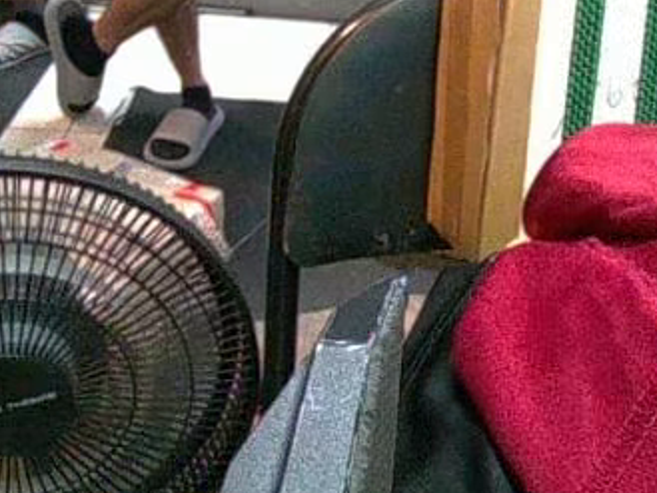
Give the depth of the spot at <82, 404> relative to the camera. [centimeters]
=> 59.2 cm.
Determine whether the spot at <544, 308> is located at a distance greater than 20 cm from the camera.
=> Yes.
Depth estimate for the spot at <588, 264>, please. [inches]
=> 10.0 in.
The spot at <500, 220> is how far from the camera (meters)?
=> 0.409 m.
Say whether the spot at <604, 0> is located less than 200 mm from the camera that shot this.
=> No.
